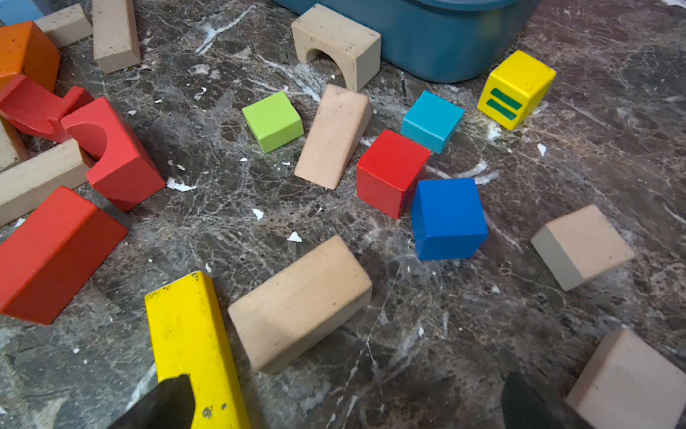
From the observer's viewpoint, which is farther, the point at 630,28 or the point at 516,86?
the point at 630,28

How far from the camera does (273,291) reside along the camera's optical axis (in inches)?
5.84

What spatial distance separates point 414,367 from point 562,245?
0.090 metres

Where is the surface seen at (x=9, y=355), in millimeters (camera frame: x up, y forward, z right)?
(-68, 171, -172)

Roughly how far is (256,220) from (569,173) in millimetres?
192

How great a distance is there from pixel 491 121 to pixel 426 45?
0.065 m

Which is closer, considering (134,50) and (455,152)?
(455,152)

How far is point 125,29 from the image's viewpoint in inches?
10.39

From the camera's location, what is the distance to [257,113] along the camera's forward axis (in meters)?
0.216

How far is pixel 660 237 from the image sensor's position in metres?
0.181

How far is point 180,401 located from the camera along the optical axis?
3.56 inches

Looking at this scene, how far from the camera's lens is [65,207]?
174 millimetres

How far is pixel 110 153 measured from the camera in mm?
188

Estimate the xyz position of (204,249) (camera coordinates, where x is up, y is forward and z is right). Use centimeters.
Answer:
(-1.9, 19.2, -8.0)

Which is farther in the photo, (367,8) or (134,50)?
(134,50)

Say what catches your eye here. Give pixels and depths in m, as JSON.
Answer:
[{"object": "orange block", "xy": [17, 52], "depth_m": 0.234}, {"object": "tan block", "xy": [630, 394], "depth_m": 0.137}, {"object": "yellow bar", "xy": [201, 363], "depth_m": 0.150}]

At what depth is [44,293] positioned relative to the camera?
0.548 ft

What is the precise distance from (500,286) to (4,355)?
25.9 cm
